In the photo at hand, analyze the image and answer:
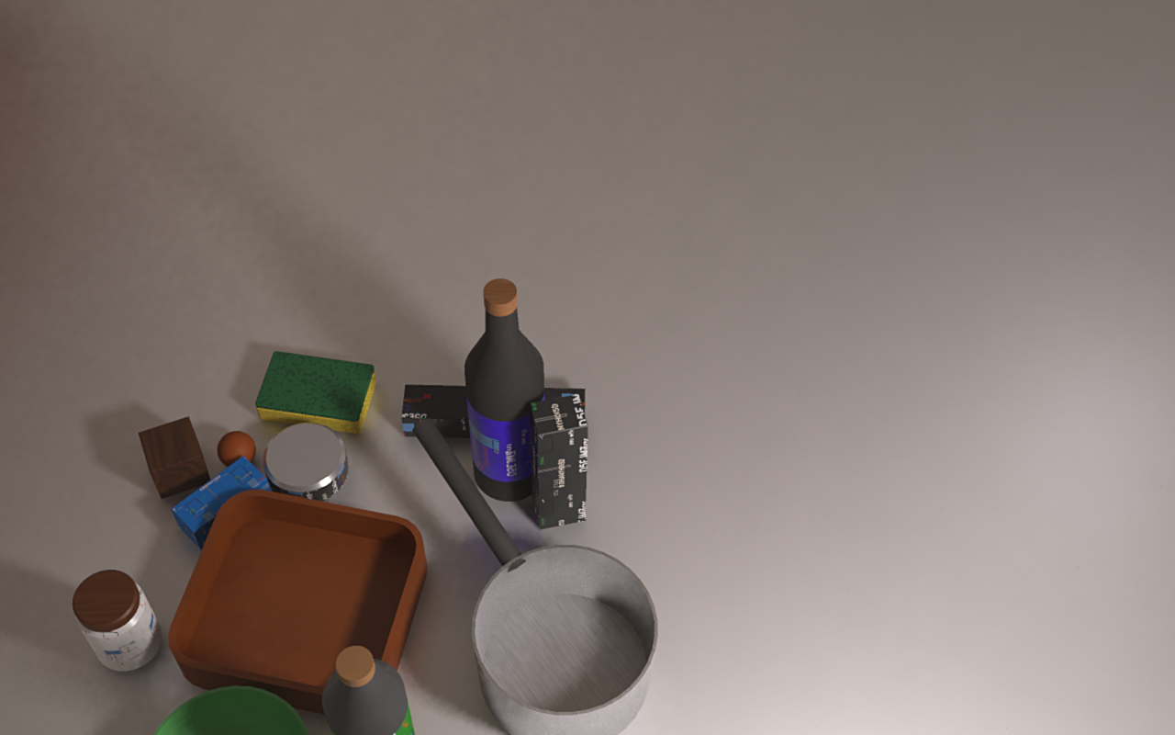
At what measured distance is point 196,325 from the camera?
1623 mm

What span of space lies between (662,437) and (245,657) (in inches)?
19.11

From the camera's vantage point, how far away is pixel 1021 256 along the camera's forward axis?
1702 millimetres

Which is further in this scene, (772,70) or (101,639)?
(772,70)

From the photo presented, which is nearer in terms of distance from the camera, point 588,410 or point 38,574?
point 38,574

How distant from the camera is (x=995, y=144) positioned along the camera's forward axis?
1810 millimetres

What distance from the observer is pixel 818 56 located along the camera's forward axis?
1901 millimetres

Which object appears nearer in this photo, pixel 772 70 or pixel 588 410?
pixel 588 410

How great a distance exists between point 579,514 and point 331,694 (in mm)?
369

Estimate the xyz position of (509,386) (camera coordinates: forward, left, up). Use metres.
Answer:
(1.336, 0.072, -0.018)

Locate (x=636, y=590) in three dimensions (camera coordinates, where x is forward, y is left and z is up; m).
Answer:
(1.350, -0.046, -0.210)

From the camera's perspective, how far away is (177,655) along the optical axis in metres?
1.335

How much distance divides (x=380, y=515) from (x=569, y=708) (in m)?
0.267

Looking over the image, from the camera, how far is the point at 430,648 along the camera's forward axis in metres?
1.396

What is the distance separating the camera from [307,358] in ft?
5.121

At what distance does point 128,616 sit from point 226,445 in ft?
0.766

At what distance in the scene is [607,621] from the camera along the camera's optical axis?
1.411 m
